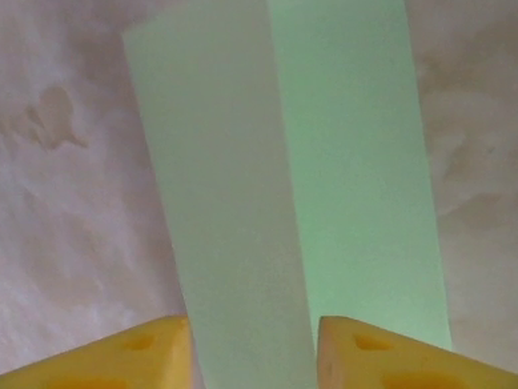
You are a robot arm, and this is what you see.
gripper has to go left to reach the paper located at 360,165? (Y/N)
N
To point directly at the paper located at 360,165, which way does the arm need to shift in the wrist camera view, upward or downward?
up
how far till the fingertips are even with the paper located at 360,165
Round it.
approx. 4 cm
